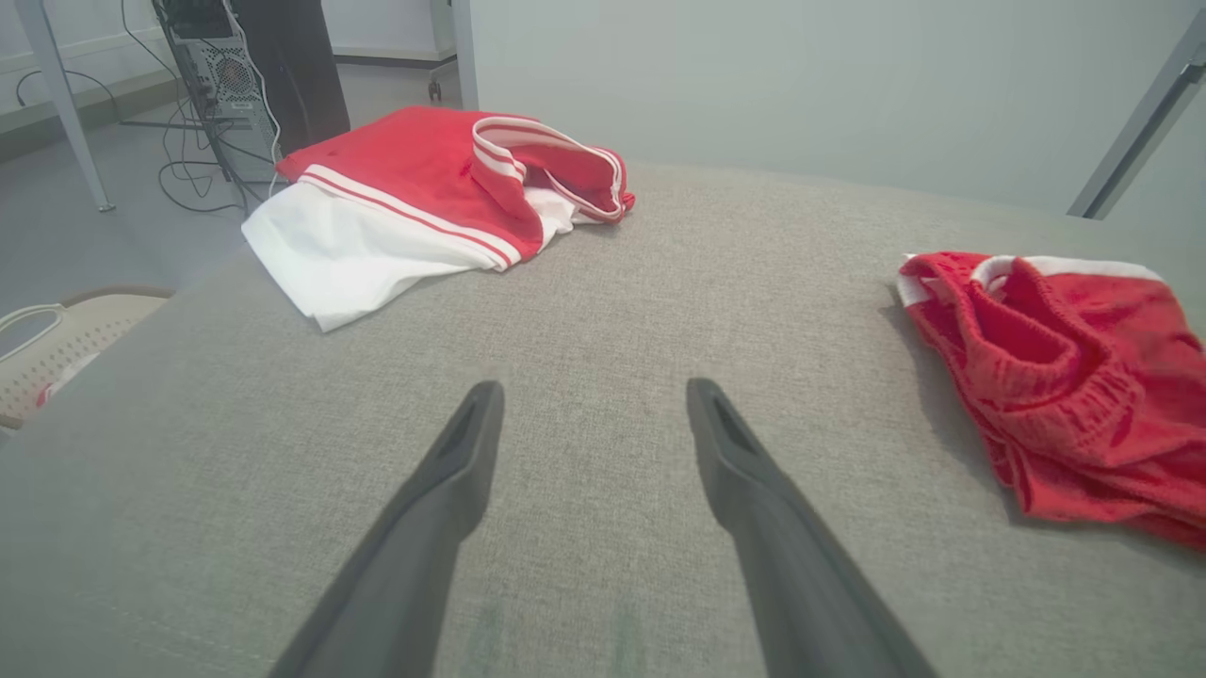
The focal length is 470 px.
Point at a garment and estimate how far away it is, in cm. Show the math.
Position in the image: (437, 194)
Endpoints: (259, 256), (581, 145)
Apparent size = sqrt((581 - 259)**2 + (256 - 145)**2) = 341 px
Actual size ~ 20.8 cm
Depth = focal length * actual size / apparent size = 470 * 20.8 / 341 = 28.7 cm
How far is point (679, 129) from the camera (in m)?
0.724
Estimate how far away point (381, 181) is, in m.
0.307
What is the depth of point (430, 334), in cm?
24.1
